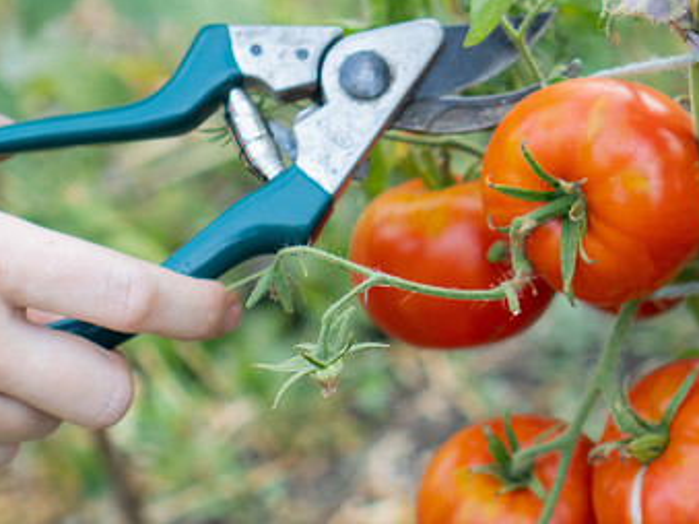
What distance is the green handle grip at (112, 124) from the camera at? 51.1 cm
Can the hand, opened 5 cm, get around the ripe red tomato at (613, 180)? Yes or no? No
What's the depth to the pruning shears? 50.8 cm
